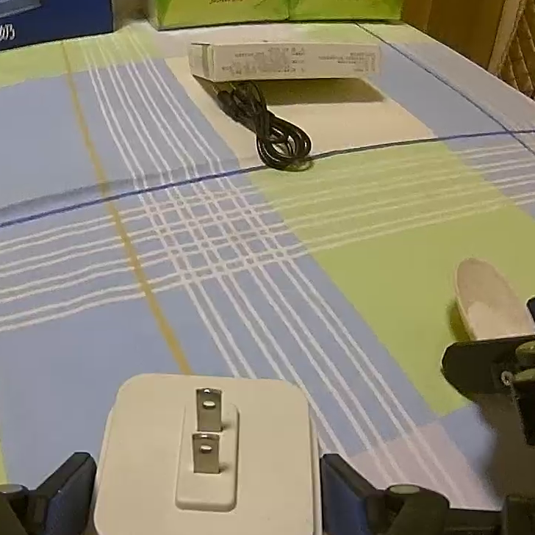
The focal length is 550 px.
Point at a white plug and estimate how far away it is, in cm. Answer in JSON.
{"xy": [206, 483], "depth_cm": 12.9}
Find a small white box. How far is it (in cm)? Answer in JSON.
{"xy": [264, 59], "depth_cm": 31.8}
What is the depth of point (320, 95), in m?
0.362
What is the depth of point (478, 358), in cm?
17.5
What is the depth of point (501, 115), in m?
0.369
